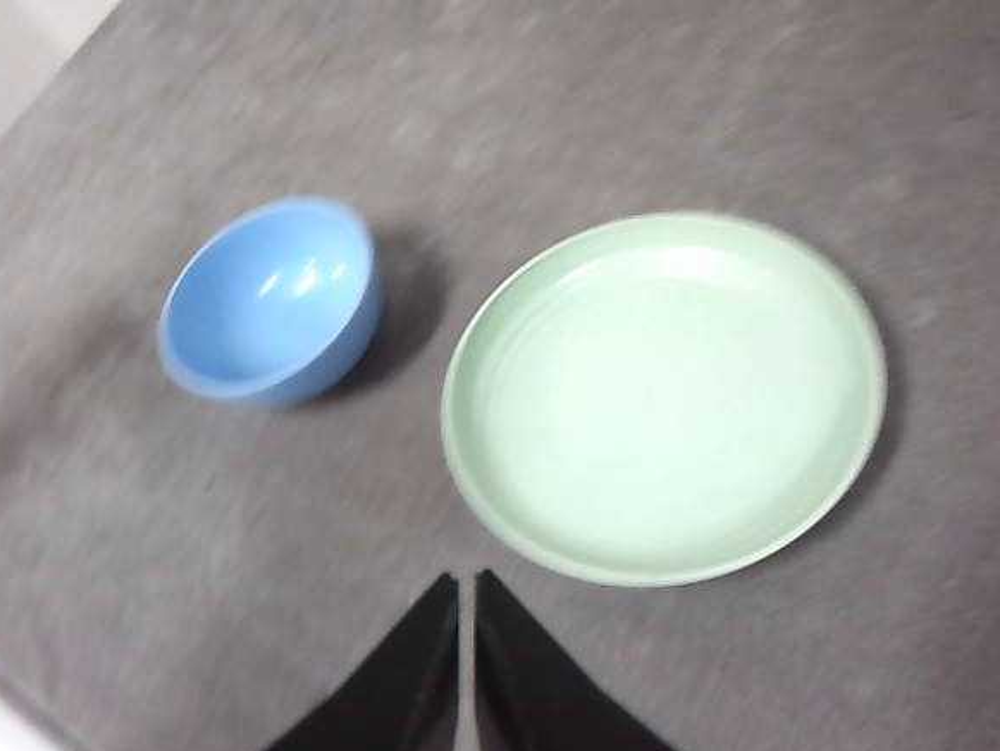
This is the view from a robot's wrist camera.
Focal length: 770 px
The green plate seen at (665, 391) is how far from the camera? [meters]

0.384 m or so.

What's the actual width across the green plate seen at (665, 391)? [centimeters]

About 20.0 cm, judging by the image.

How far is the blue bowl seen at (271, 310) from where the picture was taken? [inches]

It's about 19.7 in away.

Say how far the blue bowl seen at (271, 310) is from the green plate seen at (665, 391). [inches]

I'd say 10.1 in.

